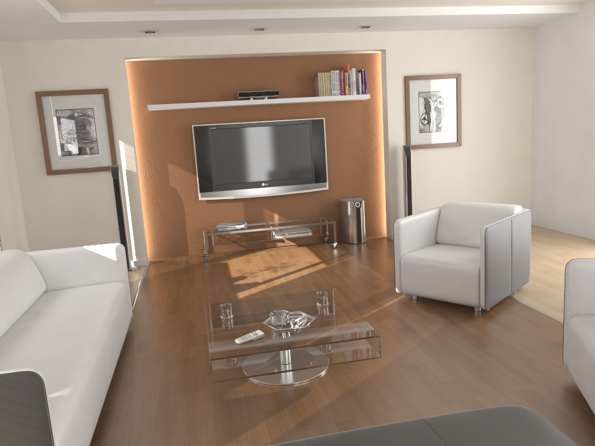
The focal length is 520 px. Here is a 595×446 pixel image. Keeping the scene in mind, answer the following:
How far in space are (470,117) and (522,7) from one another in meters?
1.39

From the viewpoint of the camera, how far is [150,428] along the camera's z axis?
2524 millimetres

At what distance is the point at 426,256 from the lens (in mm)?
3994

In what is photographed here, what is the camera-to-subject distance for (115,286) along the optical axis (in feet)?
12.1

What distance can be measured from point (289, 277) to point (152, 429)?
266cm

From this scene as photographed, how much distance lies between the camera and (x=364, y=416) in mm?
2514

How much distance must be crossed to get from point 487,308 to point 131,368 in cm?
247

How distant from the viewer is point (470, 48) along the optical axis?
6.35 metres

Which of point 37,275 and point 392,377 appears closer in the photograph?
point 392,377

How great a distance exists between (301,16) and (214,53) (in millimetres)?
1177

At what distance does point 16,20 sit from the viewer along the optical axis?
4.51 metres

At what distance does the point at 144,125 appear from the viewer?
19.6 ft

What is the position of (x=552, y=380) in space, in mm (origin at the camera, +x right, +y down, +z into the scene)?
(1365, 840, 2754)

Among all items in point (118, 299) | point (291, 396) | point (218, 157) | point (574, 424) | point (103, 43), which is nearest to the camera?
point (574, 424)

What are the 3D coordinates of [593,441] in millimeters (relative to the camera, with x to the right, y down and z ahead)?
(1272, 938, 2215)

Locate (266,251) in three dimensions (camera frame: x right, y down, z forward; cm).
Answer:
(-38, 35, 624)

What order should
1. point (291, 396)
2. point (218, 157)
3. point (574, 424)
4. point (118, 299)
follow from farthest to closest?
point (218, 157)
point (118, 299)
point (291, 396)
point (574, 424)

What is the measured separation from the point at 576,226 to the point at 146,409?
17.6ft

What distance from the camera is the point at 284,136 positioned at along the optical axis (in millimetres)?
6216

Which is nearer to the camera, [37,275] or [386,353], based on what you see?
[386,353]

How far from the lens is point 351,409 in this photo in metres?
2.58

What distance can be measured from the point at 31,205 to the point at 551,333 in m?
5.17

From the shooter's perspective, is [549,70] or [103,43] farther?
[549,70]
